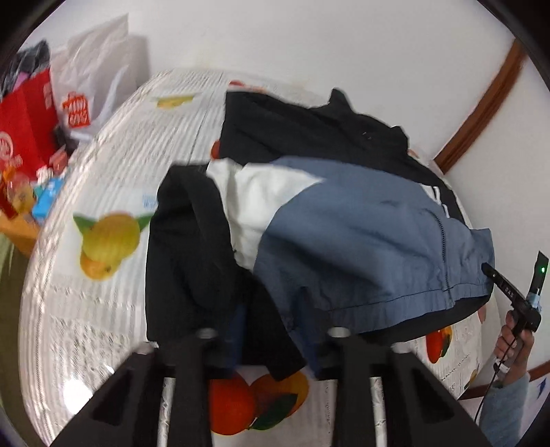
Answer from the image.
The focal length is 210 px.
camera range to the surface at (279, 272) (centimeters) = 13.9
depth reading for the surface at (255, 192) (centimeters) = 16.7
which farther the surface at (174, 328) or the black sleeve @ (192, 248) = black sleeve @ (192, 248)
